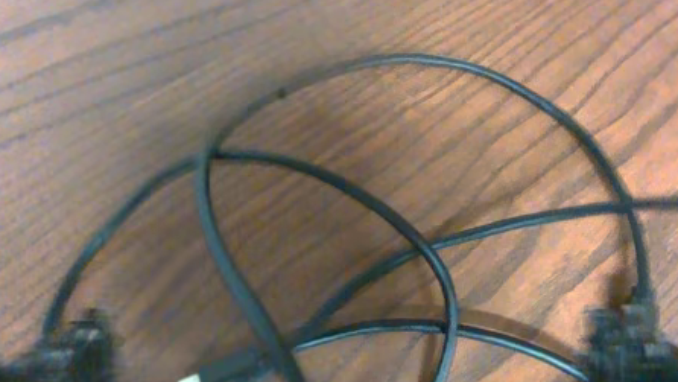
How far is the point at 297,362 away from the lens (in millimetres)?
180

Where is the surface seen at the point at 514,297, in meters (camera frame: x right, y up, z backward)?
(0.069, -0.042, -0.195)

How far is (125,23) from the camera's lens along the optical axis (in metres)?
0.23

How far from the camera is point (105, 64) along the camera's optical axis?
22.4 centimetres

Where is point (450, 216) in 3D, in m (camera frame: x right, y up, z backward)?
(0.047, -0.011, -0.206)

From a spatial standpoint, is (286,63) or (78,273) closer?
(78,273)

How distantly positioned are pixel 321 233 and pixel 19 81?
0.499 ft

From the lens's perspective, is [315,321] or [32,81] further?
[32,81]

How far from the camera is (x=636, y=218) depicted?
21.0cm

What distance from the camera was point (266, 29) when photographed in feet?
0.78

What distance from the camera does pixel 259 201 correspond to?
20.3cm

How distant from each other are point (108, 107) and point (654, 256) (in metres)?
0.24

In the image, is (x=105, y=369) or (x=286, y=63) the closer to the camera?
(x=105, y=369)

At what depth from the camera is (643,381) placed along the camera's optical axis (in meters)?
0.07

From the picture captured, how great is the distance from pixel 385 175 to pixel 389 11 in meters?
0.09

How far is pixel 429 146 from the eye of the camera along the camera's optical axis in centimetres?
21.9
